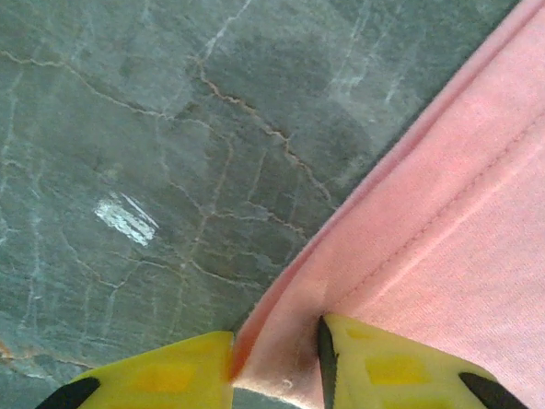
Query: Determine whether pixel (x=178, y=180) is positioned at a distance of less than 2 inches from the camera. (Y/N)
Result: N.
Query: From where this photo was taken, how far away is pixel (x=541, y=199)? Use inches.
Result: 3 inches.
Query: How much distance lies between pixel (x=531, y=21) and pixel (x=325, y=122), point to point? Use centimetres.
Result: 5 centimetres.
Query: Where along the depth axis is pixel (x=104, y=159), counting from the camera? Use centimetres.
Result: 8 centimetres.
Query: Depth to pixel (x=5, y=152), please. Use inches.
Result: 3 inches.
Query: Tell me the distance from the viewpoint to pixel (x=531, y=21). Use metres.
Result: 0.08 metres.
